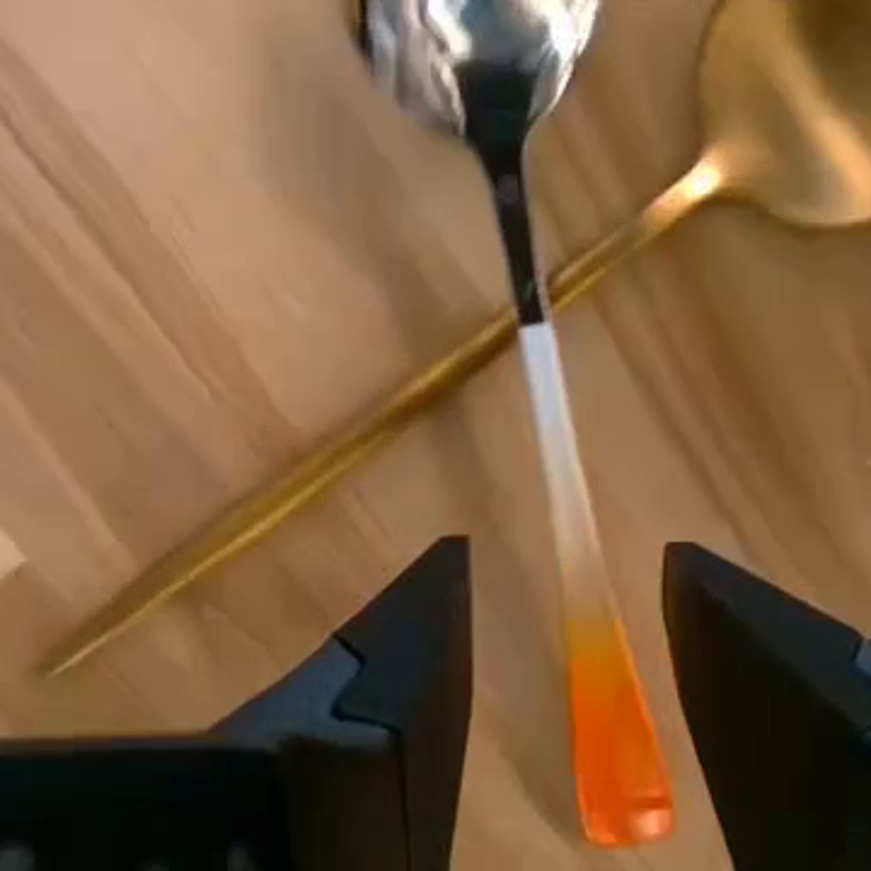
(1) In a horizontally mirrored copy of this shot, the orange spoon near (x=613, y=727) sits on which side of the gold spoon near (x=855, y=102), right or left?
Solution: right
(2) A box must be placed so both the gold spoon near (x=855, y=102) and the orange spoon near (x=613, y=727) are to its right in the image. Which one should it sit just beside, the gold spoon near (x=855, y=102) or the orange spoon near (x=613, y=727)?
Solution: the orange spoon
